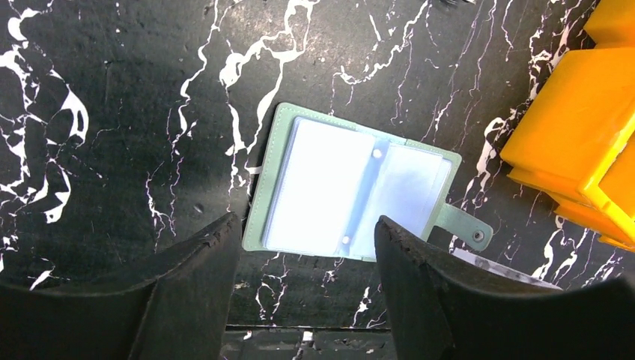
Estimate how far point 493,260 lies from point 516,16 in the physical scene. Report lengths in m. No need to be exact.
0.22
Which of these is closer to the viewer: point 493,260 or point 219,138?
point 219,138
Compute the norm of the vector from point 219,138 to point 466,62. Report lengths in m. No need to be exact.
0.19
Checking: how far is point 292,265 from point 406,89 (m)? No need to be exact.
0.16
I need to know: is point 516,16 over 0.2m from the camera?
yes
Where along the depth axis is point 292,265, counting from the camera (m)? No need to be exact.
0.25
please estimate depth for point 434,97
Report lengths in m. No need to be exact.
0.24
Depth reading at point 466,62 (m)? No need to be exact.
0.24
